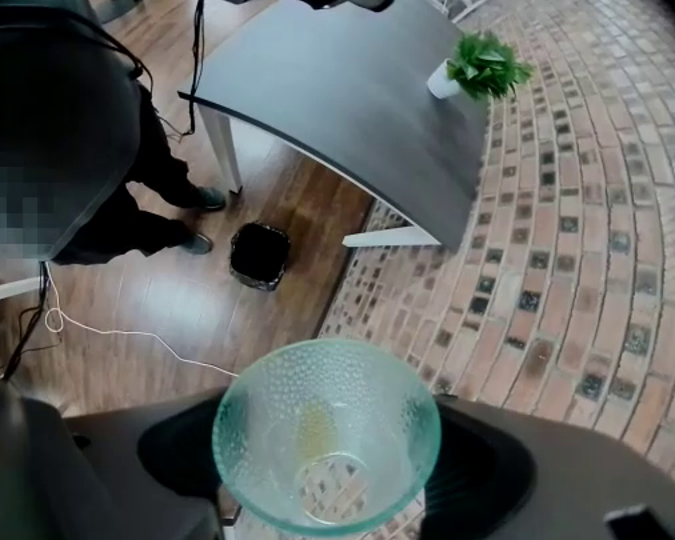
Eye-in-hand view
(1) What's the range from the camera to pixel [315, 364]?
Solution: 95 mm
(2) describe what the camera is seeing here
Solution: A gripper holds a clear greenish glass with droplets on it, with a grey table, a potted plant, a brick wall, a wood floor and a person in dark clothes beyond it.
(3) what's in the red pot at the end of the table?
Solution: The pot is actually white, and it holds a leafy green plant.
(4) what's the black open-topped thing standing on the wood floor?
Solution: It looks like a small trash bin.
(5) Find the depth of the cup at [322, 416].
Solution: 93 mm
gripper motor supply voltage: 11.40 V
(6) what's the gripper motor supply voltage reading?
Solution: The gripper motor supply reads 11.40 V.
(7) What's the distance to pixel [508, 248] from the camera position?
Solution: 427 mm
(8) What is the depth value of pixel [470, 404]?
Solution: 66 mm
